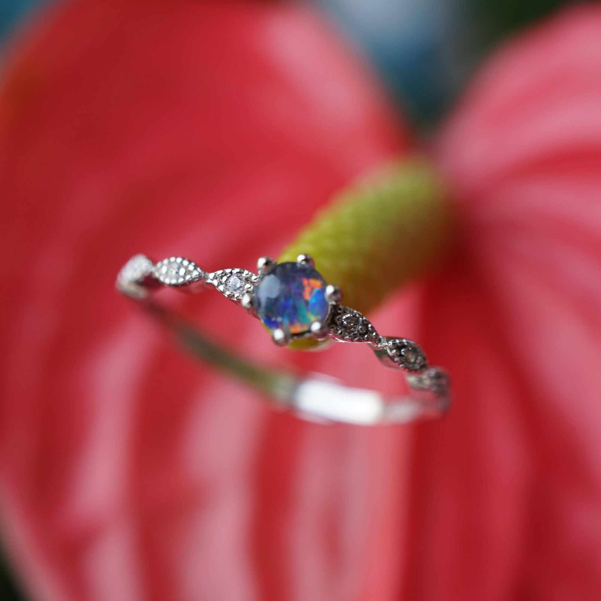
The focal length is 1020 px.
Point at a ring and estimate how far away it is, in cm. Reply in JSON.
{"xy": [289, 321], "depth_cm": 5.5}
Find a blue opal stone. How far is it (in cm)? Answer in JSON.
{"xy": [291, 298], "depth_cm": 5.5}
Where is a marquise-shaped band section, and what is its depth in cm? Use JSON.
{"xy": [178, 271], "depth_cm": 5.8}
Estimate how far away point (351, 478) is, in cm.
7.4
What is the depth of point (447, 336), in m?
0.077
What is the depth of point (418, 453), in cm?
7.2
